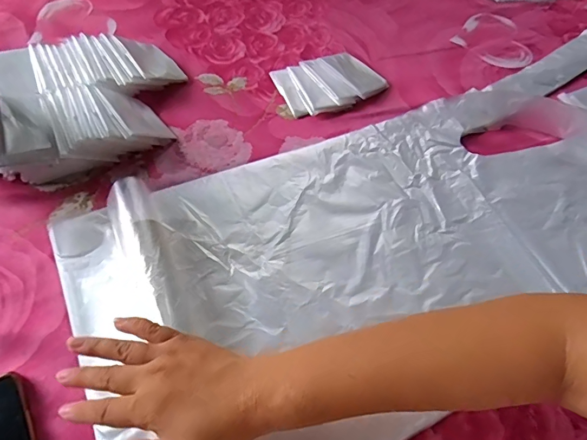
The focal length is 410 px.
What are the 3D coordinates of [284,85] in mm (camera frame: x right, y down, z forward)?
(-11, -172, 526)

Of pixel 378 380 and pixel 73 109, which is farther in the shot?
pixel 73 109

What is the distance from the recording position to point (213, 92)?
52.5cm

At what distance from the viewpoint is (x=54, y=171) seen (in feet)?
1.413

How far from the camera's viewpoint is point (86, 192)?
435 mm

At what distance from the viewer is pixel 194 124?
0.494 m

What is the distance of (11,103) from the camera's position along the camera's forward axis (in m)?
0.436

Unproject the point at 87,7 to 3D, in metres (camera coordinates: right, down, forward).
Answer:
(-0.298, -0.308, 0.594)

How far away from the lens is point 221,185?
1.461 ft

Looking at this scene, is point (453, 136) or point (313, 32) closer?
point (453, 136)

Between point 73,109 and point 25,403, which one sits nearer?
point 25,403

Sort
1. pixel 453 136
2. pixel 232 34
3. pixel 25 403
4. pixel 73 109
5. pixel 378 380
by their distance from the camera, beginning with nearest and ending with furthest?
pixel 378 380
pixel 25 403
pixel 73 109
pixel 453 136
pixel 232 34

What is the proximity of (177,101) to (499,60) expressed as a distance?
1.500 ft

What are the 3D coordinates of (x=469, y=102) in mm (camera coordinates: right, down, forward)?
(220, -147, 512)

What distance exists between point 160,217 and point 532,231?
391 mm

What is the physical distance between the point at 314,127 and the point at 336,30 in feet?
0.657

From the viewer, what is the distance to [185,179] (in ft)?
1.475

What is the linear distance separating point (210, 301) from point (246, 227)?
84 millimetres

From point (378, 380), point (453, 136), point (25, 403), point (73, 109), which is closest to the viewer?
point (378, 380)

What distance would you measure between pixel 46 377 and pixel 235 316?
16.2cm

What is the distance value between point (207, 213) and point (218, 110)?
15.4cm

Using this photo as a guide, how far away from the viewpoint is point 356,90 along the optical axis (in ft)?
1.696

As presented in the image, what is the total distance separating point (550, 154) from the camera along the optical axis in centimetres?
49.4
